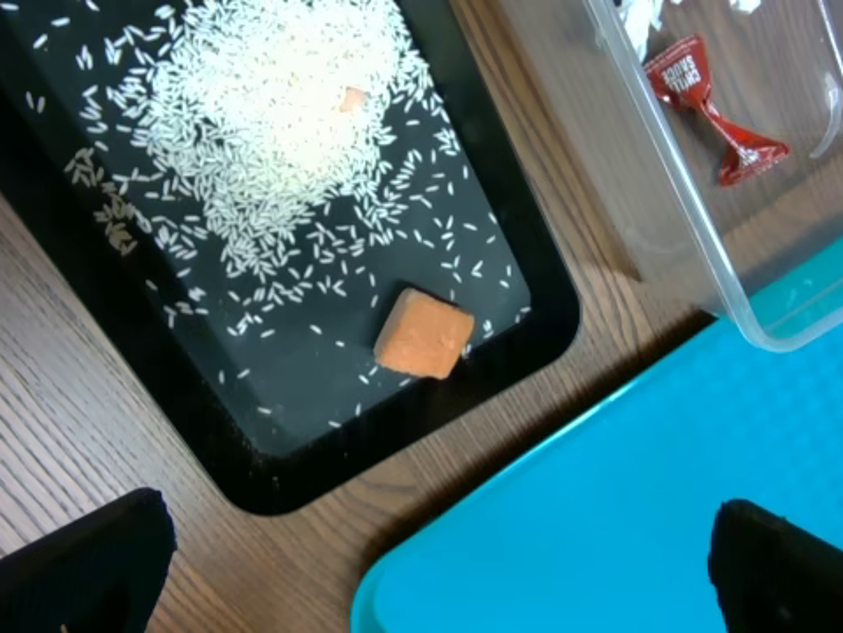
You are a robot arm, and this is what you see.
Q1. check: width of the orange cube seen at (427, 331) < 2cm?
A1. Nope.

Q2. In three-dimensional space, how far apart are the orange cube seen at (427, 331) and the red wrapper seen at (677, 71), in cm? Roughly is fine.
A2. 18

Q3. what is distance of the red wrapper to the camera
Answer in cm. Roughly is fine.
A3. 28

